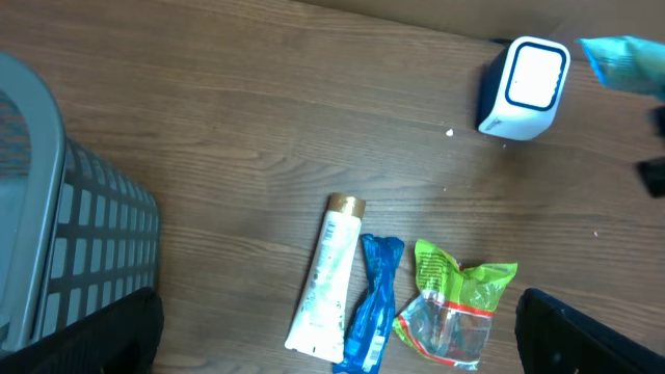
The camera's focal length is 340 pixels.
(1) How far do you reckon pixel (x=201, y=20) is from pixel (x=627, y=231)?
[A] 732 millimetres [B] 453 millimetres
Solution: [A] 732 millimetres
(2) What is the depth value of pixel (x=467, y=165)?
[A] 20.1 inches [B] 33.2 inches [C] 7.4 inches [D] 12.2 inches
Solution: [A] 20.1 inches
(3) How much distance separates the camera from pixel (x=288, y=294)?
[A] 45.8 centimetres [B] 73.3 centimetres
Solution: [A] 45.8 centimetres
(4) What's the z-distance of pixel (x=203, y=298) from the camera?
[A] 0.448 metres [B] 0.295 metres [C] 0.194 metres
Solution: [A] 0.448 metres
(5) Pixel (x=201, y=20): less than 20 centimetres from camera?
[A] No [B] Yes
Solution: [A] No
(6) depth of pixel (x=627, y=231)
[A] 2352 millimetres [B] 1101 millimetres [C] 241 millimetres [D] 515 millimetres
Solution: [D] 515 millimetres
